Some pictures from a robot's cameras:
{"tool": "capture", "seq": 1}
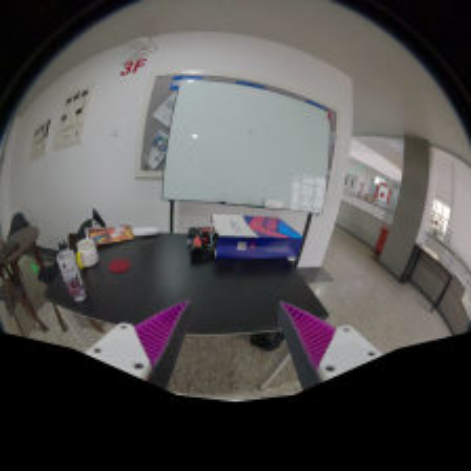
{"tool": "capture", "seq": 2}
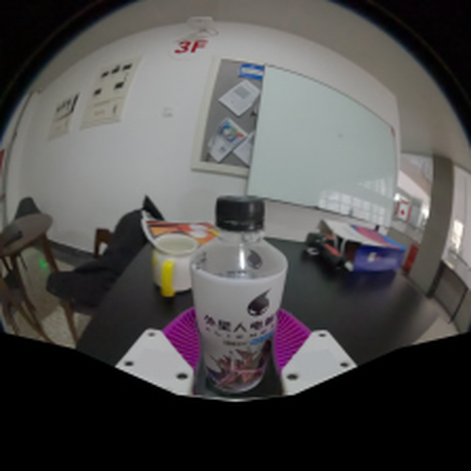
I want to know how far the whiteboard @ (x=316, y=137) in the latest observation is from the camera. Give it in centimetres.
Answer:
89.5
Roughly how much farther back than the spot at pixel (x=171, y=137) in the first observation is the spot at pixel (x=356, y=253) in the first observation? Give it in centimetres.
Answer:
202.2
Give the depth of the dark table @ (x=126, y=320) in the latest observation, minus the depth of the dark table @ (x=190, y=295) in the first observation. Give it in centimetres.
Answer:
-31.3
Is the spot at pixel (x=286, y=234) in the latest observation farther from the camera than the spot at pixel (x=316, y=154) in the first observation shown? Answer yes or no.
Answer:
Yes.
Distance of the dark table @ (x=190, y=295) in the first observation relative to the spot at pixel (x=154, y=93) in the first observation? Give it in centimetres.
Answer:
166.1
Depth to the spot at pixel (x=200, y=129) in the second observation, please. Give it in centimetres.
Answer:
117.5
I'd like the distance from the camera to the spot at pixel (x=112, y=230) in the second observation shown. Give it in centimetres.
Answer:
140.2
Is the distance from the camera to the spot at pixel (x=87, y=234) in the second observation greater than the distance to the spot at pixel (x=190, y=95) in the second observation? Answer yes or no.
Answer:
Yes.
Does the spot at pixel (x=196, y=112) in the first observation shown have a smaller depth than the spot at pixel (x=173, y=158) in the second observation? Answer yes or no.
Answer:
Yes.
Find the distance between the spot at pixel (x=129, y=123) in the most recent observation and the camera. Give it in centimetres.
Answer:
110.2
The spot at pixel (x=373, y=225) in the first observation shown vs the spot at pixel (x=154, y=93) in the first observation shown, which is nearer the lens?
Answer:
spot at pixel (x=154, y=93) in the first observation shown
